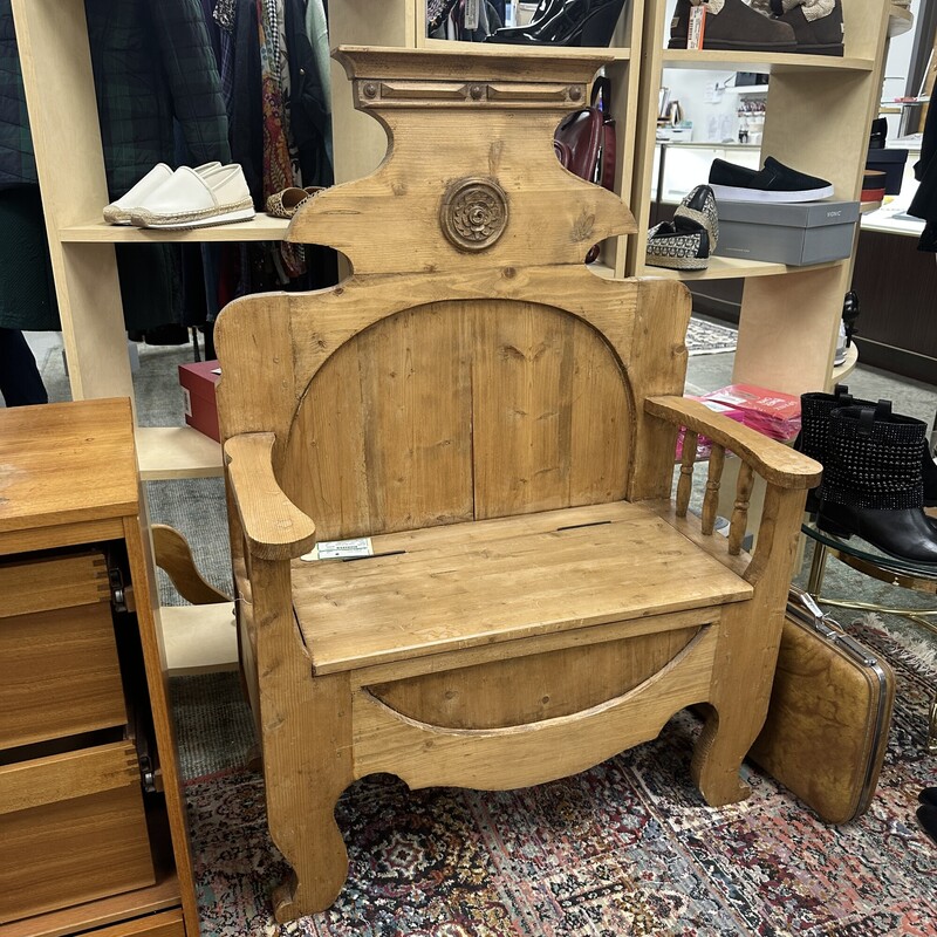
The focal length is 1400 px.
Guess how far the tan vintage suitcase is from the lens. Use m. Leave out the unit. 2.61
Check the photo: how much farther is the shoe box at (x=787, y=231) than the white sneaker at (x=197, y=200)? Use m. Leave out the unit. 0.46
Out of pixel (x=291, y=702) and pixel (x=540, y=448), which one is the farther away? pixel (x=540, y=448)
Please tell me the depth of the wooden seat plank as seen from the camera. Use m. Leave out the unit. 2.51
Depth estimate for pixel (x=332, y=727), please. Use m. Leave out the unit. 2.34
how far away is pixel (x=422, y=529) from the camera in this shot
Use m. Leave out the unit. 2.73
The white sneaker at (x=197, y=200) and the shoe box at (x=787, y=231): distance? Use m. Leave out the unit. 1.31
